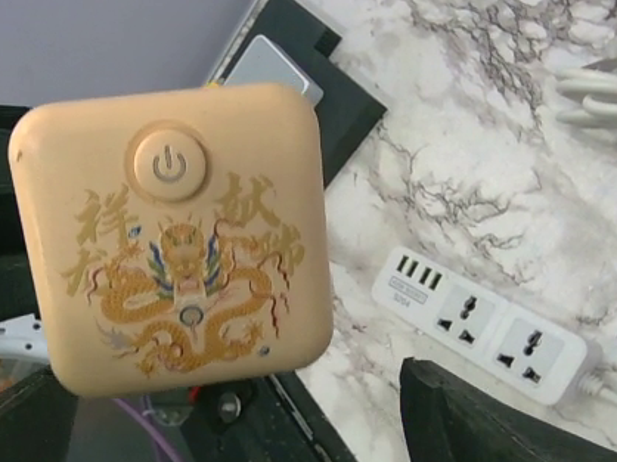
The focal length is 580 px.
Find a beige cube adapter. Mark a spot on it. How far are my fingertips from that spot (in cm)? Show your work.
Where the fingertips would meet: at (241, 372), depth: about 14.9 cm
Beige cube adapter: at (173, 207), depth: about 10.3 cm
Ahead = object depth - fingertip depth = 10.3 - 14.9 = -4.6 cm
Right of the fingertips: about -1.0 cm
Down from the fingertips: about -3.5 cm
Straight-line distance = sqrt(ahead^2 + right^2 + down^2) = sqrt((-4.6)^2 + (-1.0)^2 + (-3.5)^2) = 5.9 cm
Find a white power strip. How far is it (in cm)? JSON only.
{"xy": [533, 354], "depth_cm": 36.7}
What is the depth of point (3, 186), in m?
0.156
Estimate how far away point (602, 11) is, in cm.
39.6
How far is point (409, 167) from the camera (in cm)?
48.4
